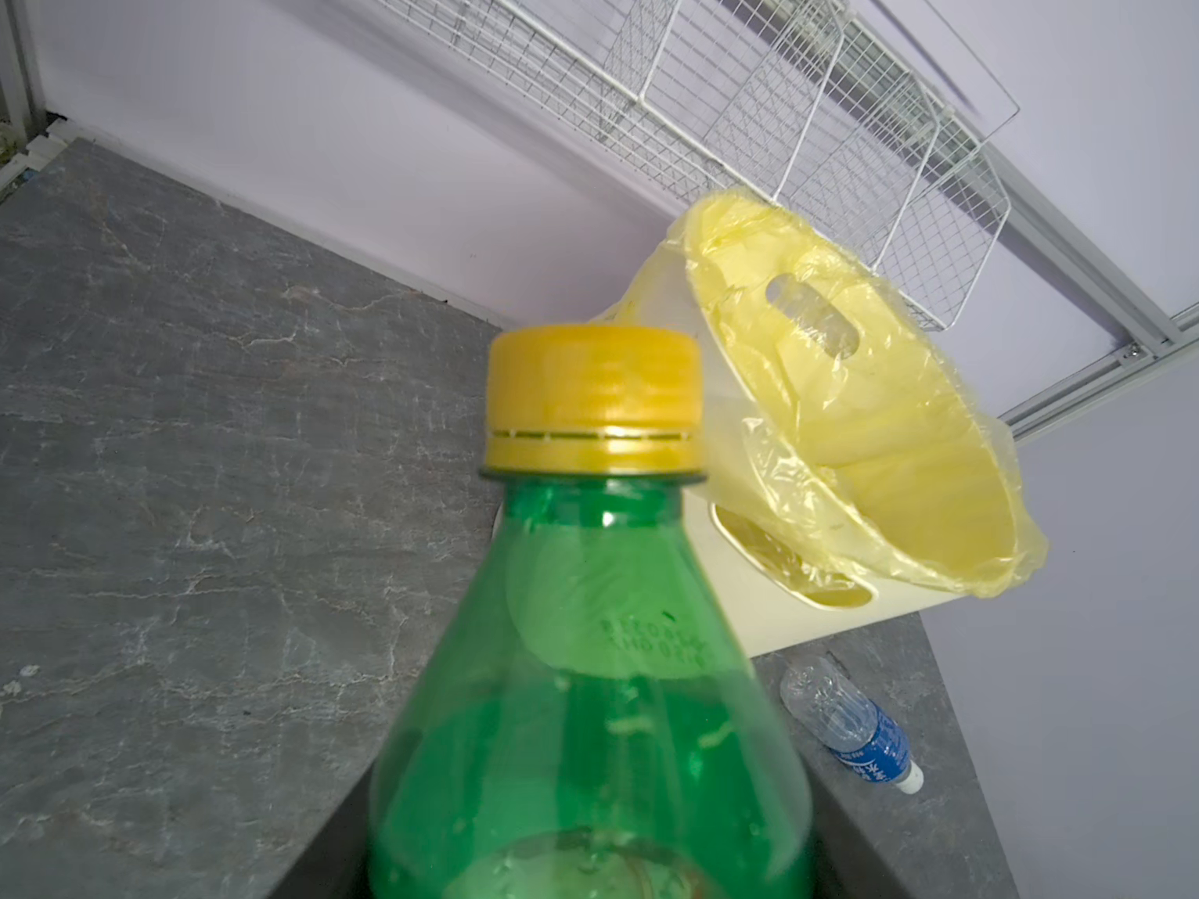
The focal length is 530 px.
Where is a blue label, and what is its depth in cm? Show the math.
Location: (881, 760)
Edge pixels: (857, 773), (900, 727)
Span in the image = √((900 - 857)² + (773 - 727)²) = 63 px
Physical span ≈ 6.1 cm
Distance from the camera = focal length · physical span / span in the image = 530 · 6.1 / 63 = 51.3 cm
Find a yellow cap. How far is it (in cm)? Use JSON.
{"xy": [594, 393], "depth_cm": 6.7}
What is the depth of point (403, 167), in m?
0.523
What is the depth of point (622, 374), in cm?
6.8
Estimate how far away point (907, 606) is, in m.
0.262
